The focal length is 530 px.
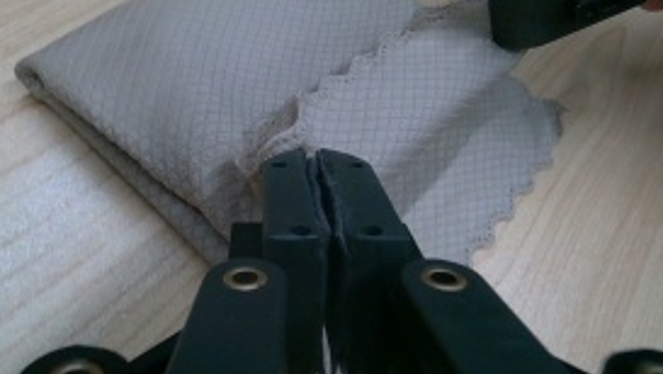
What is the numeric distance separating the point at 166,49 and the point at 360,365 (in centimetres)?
8.9

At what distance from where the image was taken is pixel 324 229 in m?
0.082

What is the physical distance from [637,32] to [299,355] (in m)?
0.234

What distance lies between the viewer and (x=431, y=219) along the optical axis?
14.5 cm

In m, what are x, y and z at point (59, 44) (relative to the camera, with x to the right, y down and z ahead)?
(-0.066, -0.034, 0.118)

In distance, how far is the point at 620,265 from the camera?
17.4 centimetres

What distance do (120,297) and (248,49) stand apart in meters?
0.074

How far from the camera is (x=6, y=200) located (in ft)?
0.376

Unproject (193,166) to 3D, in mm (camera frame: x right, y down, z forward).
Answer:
(-29, -4, 107)

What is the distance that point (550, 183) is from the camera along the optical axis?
18.0cm

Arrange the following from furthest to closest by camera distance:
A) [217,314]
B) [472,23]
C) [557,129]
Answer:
1. [557,129]
2. [472,23]
3. [217,314]

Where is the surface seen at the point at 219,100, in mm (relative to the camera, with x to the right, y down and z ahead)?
(-27, -20, 121)

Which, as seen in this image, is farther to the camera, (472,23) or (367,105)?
(472,23)

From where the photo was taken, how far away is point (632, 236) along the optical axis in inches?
7.16

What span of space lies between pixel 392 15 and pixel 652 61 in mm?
126

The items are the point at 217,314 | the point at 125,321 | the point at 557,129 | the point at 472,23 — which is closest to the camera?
the point at 217,314

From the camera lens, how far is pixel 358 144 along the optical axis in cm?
11.6

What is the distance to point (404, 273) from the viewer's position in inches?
2.83

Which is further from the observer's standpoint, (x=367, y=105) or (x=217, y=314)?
(x=367, y=105)

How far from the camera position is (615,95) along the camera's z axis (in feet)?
0.707

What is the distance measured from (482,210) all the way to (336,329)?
0.090 m

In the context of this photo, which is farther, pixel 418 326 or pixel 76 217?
pixel 76 217

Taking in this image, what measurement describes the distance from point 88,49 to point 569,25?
0.126m
